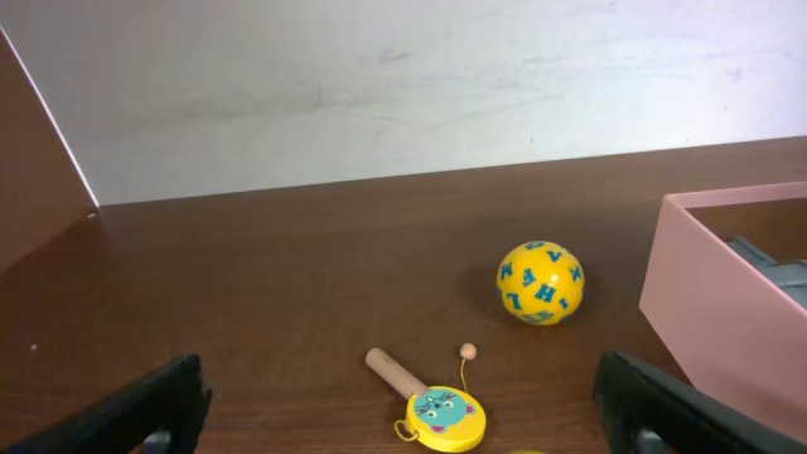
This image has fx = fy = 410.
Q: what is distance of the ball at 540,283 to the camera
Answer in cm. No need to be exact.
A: ~31cm
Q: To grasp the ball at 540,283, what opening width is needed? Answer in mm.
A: ~67mm
